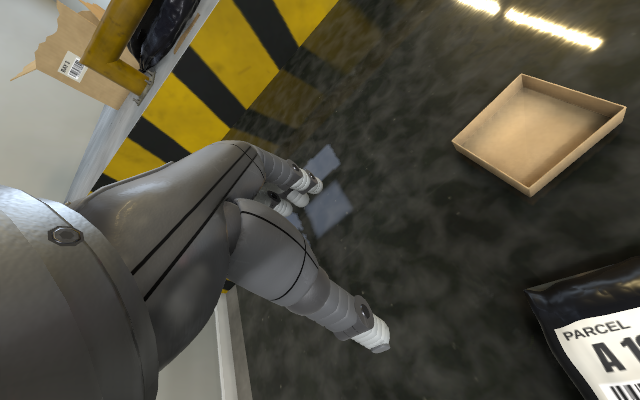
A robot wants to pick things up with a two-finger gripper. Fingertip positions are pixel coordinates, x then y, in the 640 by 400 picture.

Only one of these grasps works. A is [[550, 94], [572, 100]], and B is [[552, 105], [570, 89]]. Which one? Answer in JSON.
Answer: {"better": "B", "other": "too_narrow"}

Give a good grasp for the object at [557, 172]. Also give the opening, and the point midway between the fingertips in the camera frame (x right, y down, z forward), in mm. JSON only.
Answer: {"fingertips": [[549, 162], [574, 174]], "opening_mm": 31, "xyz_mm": [315, -41, 346]}

